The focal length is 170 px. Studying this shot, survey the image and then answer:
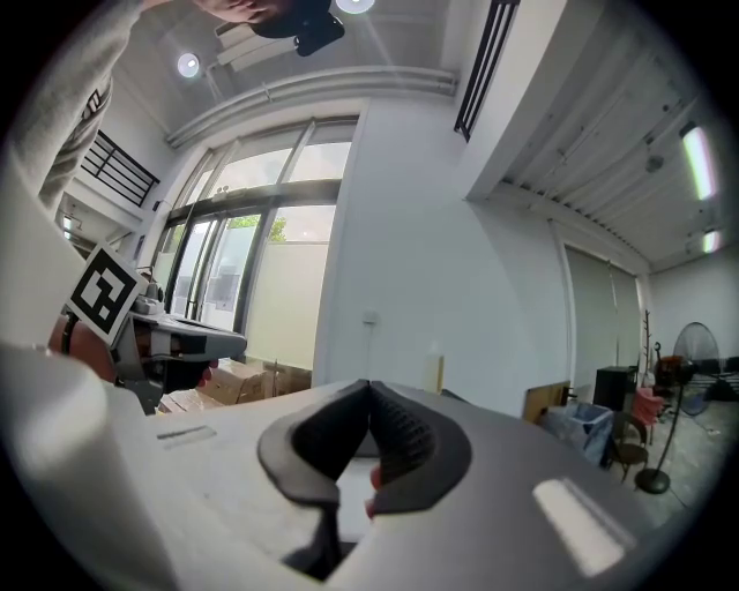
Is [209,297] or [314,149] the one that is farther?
[314,149]

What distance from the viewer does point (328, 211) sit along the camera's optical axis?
176.3 centimetres

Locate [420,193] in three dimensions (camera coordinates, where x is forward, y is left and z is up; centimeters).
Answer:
(138.4, -44.0, 92.0)

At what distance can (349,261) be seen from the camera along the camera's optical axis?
50.35 inches

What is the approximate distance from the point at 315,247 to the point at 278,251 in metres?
0.422

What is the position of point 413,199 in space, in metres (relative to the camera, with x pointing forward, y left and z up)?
(1.372, -0.369, 0.847)

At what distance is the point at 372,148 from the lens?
4.991 ft

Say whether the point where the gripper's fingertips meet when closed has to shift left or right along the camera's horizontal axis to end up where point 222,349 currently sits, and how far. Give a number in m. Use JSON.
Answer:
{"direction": "left", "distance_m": 0.147}

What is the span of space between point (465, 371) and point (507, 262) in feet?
3.172

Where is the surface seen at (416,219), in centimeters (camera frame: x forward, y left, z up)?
(133.0, -36.6, 62.7)

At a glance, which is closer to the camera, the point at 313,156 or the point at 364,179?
the point at 364,179

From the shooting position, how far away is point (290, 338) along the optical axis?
1.503 m

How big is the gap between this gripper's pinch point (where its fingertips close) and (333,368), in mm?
1157

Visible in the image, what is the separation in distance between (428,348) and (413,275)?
529 mm

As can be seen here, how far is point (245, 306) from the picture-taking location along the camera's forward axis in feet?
5.004

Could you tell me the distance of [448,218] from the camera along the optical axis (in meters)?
1.329

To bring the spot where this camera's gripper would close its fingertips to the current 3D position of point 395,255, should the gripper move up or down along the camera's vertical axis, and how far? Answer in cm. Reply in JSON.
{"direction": "up", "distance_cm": 35.9}

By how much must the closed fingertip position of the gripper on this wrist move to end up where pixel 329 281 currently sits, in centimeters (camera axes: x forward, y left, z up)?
(113.8, 29.8, 16.6)

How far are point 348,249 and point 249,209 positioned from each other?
5.269ft

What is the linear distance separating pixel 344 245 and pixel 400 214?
528 millimetres

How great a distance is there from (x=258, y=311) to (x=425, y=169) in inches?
85.94

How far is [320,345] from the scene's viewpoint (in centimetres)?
116.0

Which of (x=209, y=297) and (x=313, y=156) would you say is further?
(x=313, y=156)

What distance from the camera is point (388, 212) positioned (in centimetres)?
134.9

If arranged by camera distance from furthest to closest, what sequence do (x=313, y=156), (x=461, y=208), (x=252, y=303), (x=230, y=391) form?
(x=313, y=156) → (x=252, y=303) → (x=461, y=208) → (x=230, y=391)

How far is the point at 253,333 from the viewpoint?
152.3 centimetres

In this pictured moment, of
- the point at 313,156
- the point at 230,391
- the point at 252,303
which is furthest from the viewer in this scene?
the point at 313,156
